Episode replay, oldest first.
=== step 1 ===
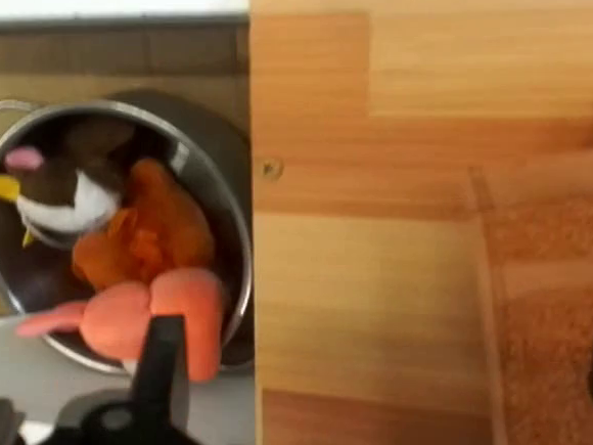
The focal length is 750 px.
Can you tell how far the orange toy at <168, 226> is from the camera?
About 12.3 in.
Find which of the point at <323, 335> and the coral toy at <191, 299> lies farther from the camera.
The coral toy at <191, 299>.
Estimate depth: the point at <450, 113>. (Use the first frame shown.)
About 8.6 in.
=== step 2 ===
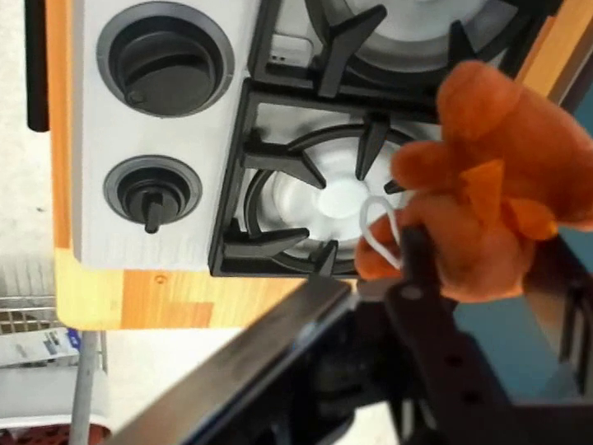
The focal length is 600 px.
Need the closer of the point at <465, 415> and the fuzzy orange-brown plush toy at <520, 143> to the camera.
The point at <465, 415>.
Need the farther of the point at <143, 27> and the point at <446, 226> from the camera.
The point at <143, 27>.
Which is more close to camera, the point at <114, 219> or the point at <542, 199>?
The point at <542, 199>.
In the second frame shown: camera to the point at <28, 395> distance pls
About 46.3 in.
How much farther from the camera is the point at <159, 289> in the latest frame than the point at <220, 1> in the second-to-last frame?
7.6 in.
